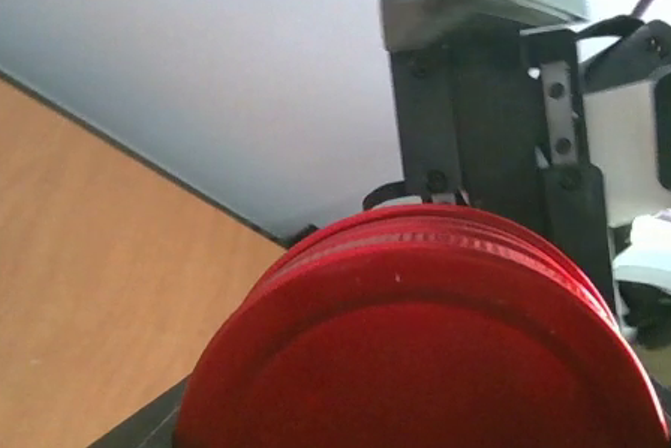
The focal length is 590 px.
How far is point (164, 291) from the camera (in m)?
0.580
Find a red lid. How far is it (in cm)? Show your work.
Location: (423, 387)
Edges: (190, 379), (647, 379)
Apparent span = 647 - 190 = 457 px
Physical span ≈ 5.6 cm
Distance from the camera = focal length * physical span / apparent span = 590 * 5.6 / 457 = 7.2 cm
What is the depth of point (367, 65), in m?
0.697
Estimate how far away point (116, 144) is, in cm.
69.8
